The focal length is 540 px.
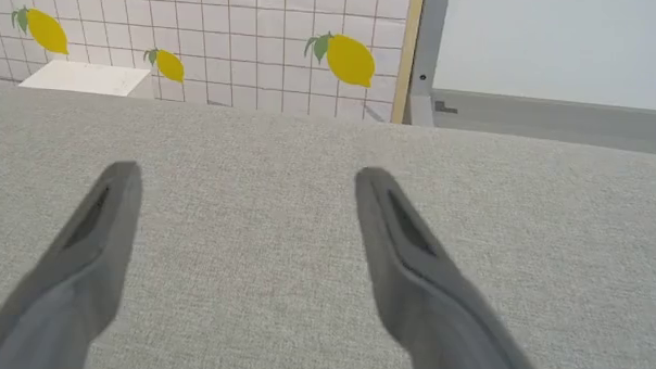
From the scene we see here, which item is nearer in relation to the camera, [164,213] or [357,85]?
[164,213]

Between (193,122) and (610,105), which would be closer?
(193,122)

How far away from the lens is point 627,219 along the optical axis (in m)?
0.377

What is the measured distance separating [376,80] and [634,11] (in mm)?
464

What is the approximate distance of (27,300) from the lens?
0.071 meters

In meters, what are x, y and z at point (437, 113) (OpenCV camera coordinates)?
(0.222, -0.150, 1.160)

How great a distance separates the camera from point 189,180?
351 mm

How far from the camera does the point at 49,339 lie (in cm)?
7.0

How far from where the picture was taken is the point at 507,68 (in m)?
1.081

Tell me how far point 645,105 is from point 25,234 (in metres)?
1.119

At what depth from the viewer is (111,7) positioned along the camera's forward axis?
0.889 meters

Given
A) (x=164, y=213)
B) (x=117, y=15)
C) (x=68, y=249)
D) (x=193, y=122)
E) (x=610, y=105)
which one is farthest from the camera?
(x=610, y=105)

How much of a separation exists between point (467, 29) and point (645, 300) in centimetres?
80.9

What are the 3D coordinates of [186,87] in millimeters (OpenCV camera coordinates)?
(-260, -180, 961)

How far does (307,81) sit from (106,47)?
386mm

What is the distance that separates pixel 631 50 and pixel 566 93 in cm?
12.7

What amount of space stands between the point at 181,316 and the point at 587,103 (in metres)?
1.033

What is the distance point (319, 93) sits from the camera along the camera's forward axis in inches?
37.35

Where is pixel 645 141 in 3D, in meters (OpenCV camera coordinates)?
(0.596, -0.087, 1.130)

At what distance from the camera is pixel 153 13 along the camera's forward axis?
2.914 ft

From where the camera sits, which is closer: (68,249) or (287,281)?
(68,249)

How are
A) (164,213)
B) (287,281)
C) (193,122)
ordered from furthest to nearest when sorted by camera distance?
1. (193,122)
2. (164,213)
3. (287,281)

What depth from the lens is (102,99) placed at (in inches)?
17.23
